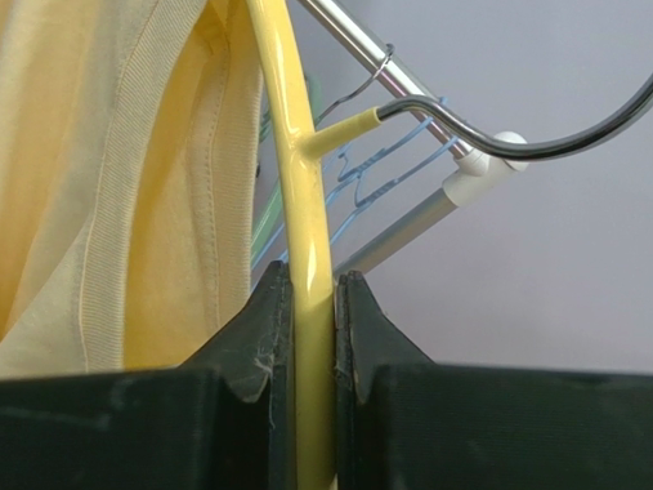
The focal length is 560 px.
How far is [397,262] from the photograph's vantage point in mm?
729

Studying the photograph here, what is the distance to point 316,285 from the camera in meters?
0.12

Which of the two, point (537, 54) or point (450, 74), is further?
point (450, 74)

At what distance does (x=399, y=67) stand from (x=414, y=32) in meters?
0.34

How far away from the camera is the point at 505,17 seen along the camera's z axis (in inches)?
23.84

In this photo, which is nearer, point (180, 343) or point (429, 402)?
point (429, 402)

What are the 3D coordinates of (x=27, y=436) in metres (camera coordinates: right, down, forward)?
(-0.018, 0.011, 0.033)

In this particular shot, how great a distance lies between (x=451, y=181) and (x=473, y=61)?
29.2 cm

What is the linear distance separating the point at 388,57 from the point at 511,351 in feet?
1.41

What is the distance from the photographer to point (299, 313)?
0.12 meters

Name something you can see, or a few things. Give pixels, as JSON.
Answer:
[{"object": "hanger", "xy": [287, 103]}]

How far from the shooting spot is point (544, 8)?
58.5 centimetres

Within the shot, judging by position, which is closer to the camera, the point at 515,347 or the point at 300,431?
the point at 300,431

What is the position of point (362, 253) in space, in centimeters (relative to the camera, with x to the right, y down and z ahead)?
(3.1, 0.7, 46.9)

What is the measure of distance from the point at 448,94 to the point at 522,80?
3.37 inches

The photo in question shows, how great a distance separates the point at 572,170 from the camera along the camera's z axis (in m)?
0.60

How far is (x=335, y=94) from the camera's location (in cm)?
76.1

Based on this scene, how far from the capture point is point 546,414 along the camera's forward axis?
0.03 m
